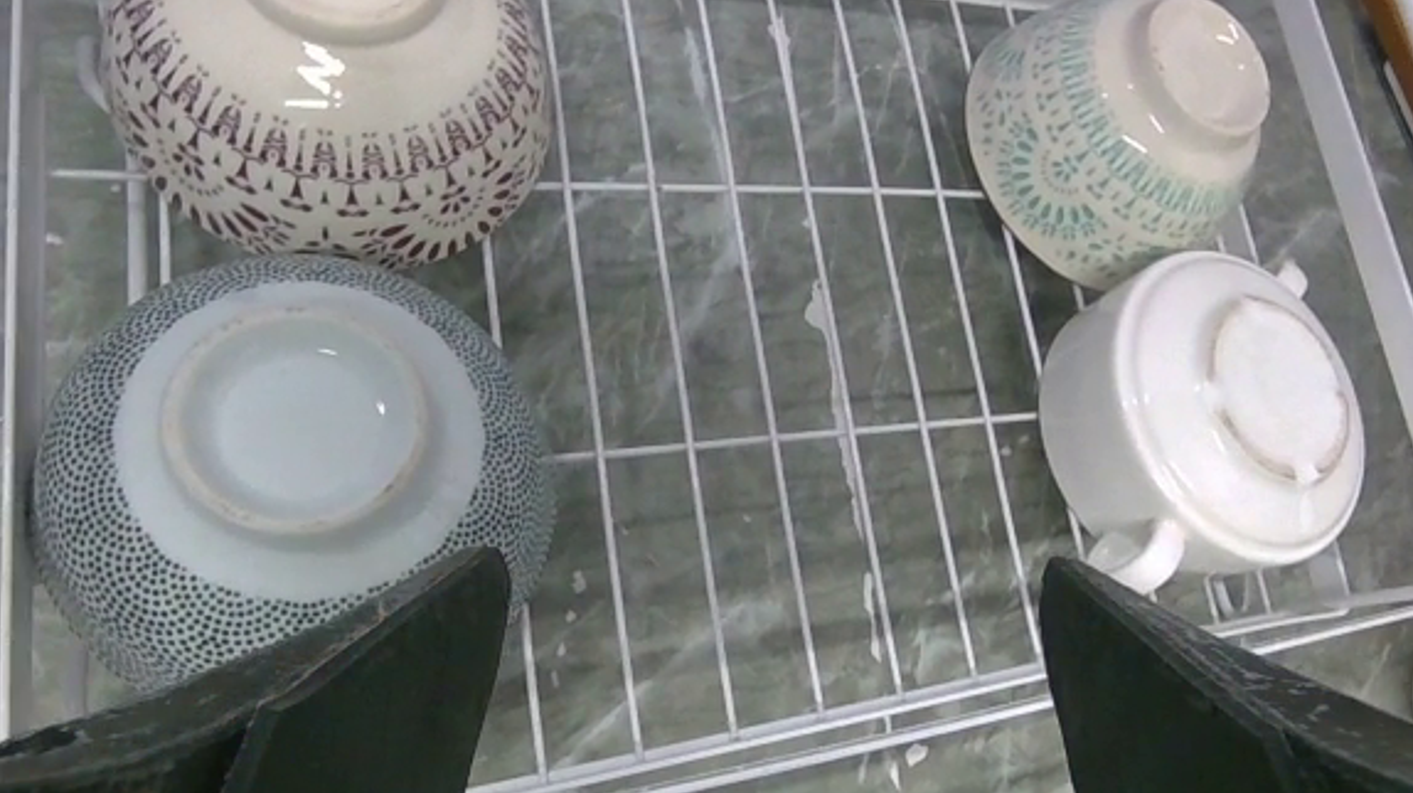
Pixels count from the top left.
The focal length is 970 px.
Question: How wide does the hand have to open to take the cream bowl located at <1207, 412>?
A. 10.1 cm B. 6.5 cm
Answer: A.

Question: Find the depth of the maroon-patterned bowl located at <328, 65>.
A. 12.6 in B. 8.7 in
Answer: B.

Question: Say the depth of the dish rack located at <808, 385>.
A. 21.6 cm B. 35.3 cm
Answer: B.

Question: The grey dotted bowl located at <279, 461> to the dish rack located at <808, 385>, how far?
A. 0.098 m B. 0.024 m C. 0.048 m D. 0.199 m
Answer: D.

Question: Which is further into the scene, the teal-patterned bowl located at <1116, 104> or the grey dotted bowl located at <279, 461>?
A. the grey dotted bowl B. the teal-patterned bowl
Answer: B.

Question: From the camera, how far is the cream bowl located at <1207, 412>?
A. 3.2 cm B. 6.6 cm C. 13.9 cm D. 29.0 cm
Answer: D.

